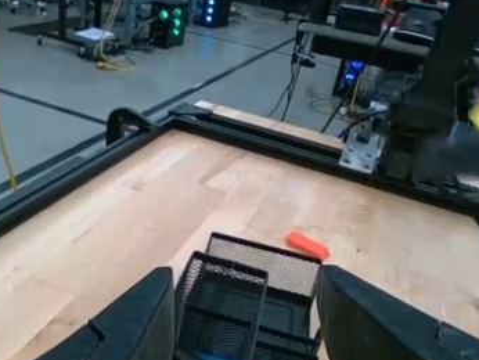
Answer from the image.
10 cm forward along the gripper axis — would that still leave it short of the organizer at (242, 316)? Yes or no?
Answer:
Yes
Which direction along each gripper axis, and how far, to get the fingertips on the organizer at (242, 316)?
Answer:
Right by 1.5 cm, down by 12.5 cm and forward by 16.9 cm
